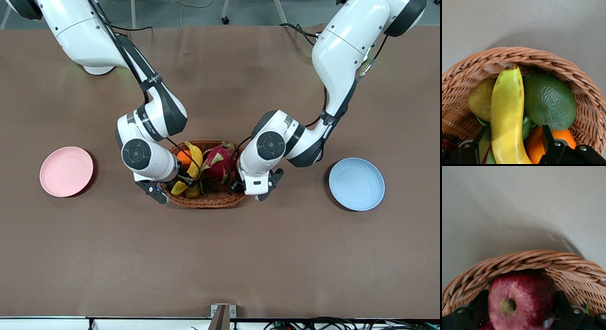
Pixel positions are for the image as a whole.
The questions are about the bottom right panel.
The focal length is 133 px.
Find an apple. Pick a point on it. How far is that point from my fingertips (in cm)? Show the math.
Where the fingertips would meet: at (522, 299), depth: about 16.4 cm
Apple: at (520, 299), depth: about 11.9 cm
Ahead = object depth - fingertip depth = 11.9 - 16.4 = -4.5 cm
Right of the fingertips: about 0.0 cm
Down from the fingertips: about -1.7 cm
Straight-line distance = sqrt(ahead^2 + right^2 + down^2) = sqrt((-4.5)^2 + 0.0^2 + (-1.7)^2) = 4.8 cm
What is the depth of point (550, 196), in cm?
16.9
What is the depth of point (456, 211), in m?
0.17
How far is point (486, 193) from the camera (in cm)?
16.2
